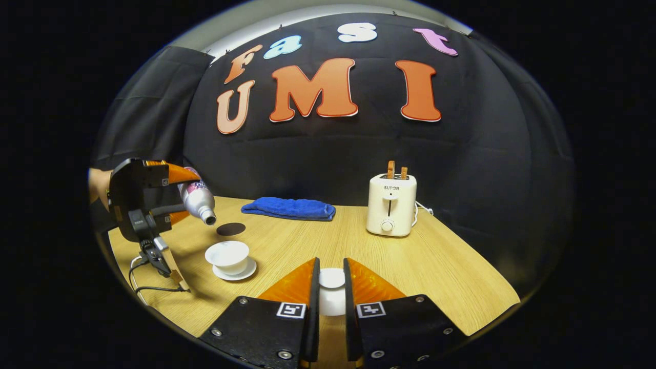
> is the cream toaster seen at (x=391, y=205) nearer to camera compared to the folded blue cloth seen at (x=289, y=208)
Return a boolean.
True
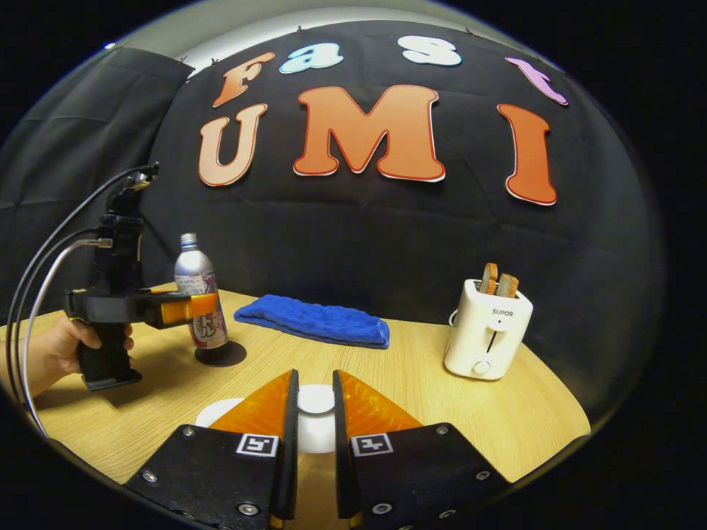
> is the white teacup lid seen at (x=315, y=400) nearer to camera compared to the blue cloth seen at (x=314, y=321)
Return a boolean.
True
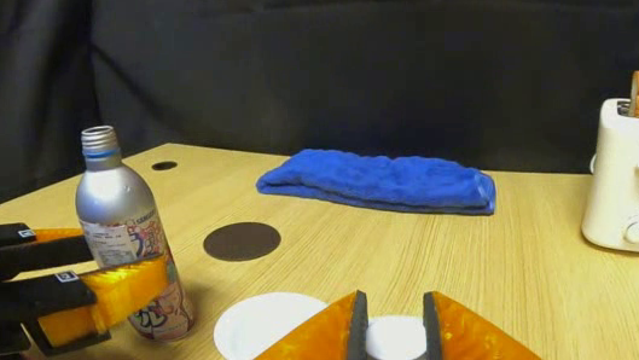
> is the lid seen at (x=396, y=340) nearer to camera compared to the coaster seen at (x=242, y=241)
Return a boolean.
True
